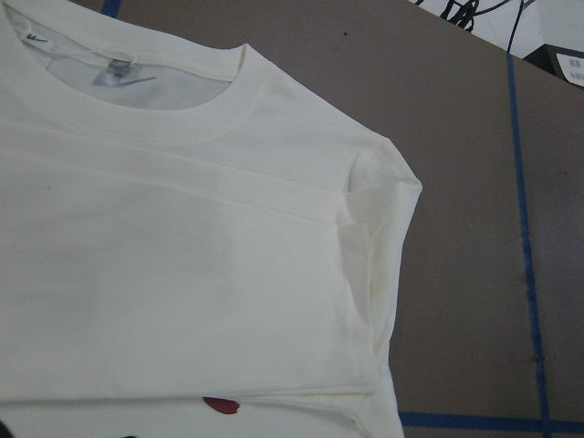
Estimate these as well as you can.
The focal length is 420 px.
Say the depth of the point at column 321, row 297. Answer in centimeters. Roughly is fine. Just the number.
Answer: 30
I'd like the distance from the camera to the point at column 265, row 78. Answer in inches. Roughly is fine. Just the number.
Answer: 13
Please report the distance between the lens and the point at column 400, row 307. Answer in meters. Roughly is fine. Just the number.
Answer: 0.33
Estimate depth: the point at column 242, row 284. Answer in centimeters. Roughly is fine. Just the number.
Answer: 28
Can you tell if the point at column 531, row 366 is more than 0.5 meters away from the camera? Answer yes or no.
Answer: no
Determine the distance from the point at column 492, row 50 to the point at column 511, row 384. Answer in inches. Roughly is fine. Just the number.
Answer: 14
